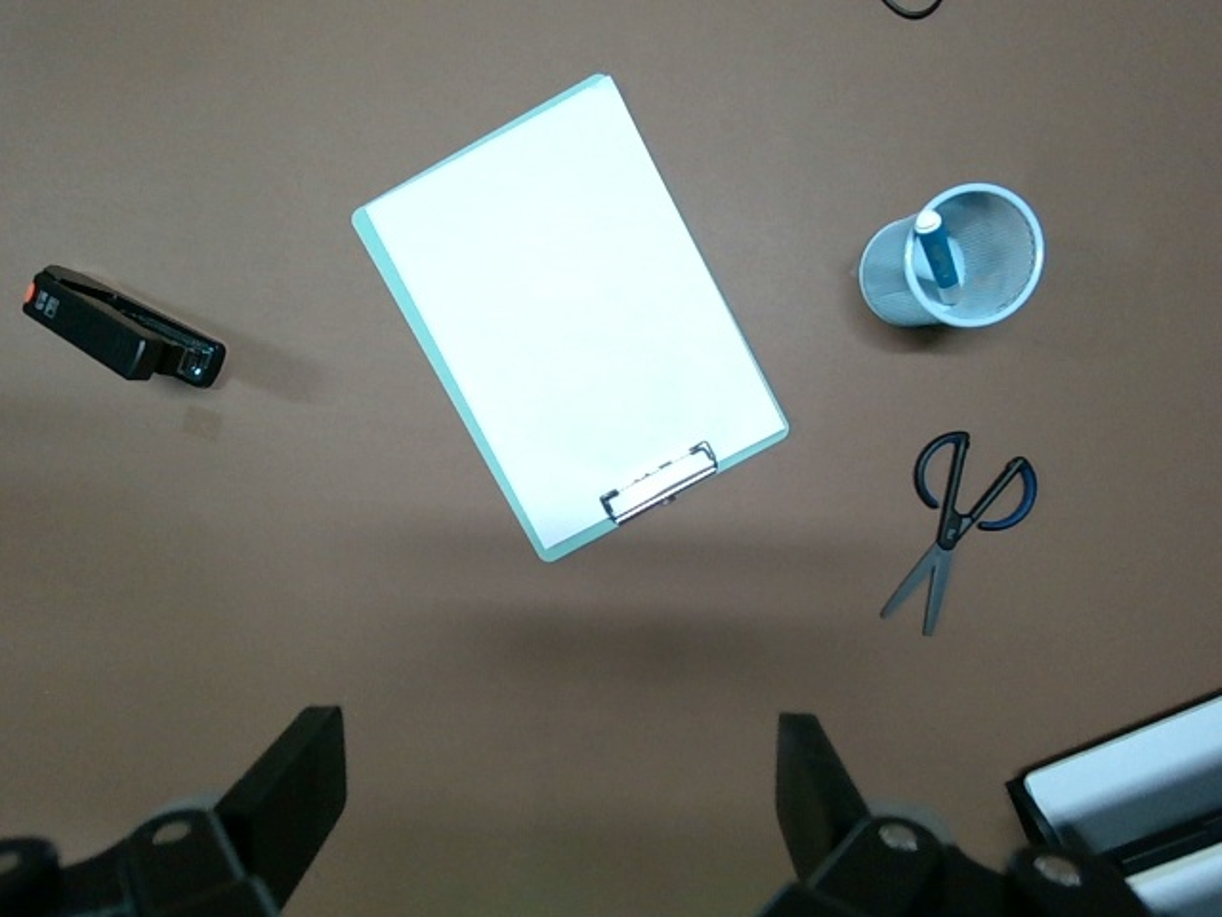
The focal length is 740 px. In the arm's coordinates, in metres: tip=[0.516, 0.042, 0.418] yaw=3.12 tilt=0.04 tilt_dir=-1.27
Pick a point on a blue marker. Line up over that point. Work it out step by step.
Blue marker: at (930, 234)
Where the gripper would land: (603, 496)
Offset right in the picture: about 0.209 m
Offset up in the picture: about 0.178 m
Picture right, in the arm's axes = (cos(yaw), sin(yaw)) = (cos(3.12), sin(3.12)) = (-1.000, 0.022)
Picture up, in the arm's axes = (-sin(yaw), cos(yaw)) = (-0.022, -1.000)
Move = offset right * picture right + offset up * picture up = 0.209 * (-1.000, 0.022) + 0.178 * (-0.022, -1.000) = (-0.213, -0.173) m
Goal = tip + move = (0.516, 0.042) + (-0.213, -0.173) = (0.303, -0.131) m
Distance to move = sqrt((-0.213)^2 + (-0.173)^2) = 0.274 m
Lined up before the move (within 0.02 m)? 0.274 >= 0.02, so no
